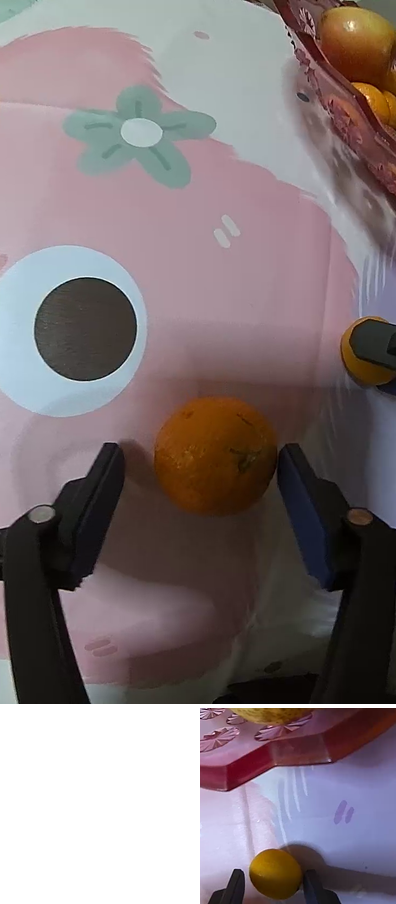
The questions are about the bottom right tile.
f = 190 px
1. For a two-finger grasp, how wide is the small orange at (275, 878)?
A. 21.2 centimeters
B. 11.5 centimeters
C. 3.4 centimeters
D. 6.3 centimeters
C. 3.4 centimeters
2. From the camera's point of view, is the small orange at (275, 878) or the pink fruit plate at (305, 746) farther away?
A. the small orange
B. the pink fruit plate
A. the small orange
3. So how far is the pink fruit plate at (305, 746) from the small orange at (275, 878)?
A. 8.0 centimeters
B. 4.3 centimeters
A. 8.0 centimeters
